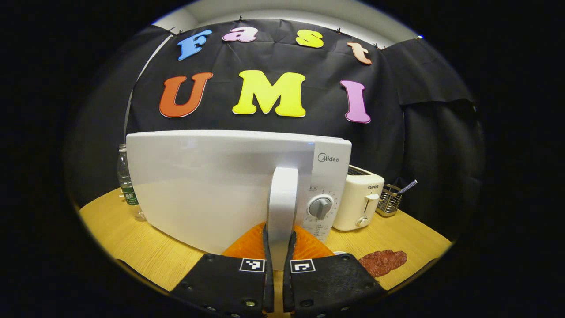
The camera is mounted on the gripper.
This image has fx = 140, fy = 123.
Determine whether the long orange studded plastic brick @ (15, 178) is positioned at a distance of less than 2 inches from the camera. I don't see any long orange studded plastic brick in this image.
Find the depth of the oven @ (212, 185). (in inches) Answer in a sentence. Measured from the camera, the oven @ (212, 185) is 5 inches away.
